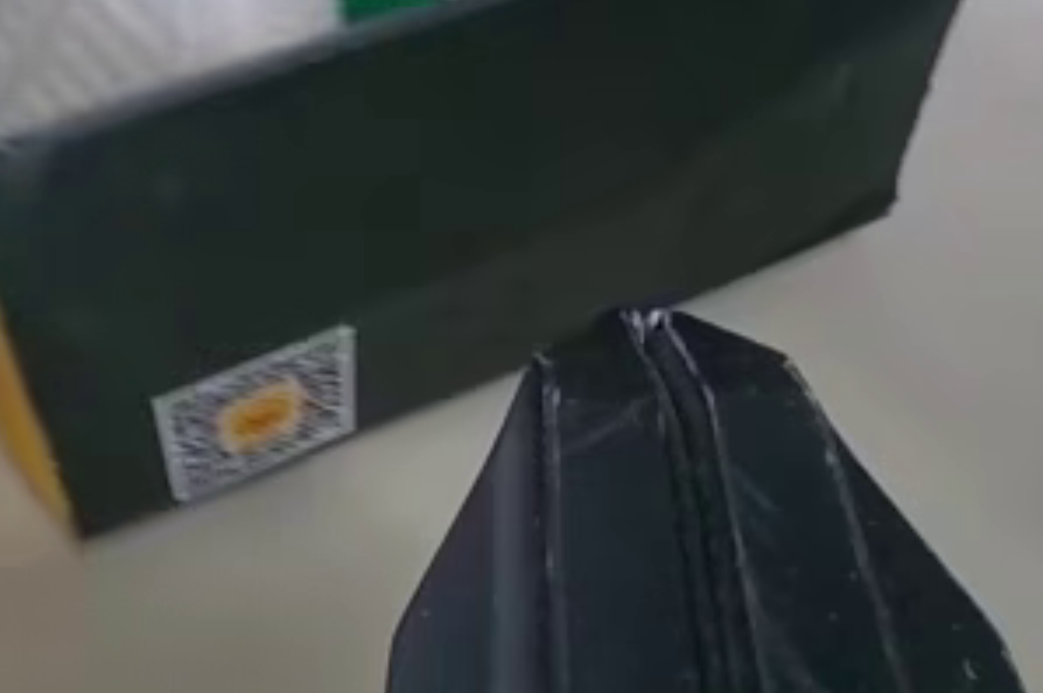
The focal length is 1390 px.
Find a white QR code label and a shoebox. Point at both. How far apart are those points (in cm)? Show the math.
White QR code label: pixel (278, 407), depth ≈ 16.8 cm
Shoebox: pixel (225, 271), depth ≈ 14.6 cm
Difference across the image ≈ 1.6 cm
Depth difference = 16.8 − 14.6 = 2.2 cm
Total distance = √(difference across the image² + depth difference²) = √(1.6² + 2.2²) = 2.7 cm
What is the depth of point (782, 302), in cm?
20.1
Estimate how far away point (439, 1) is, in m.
0.138
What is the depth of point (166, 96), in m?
0.128
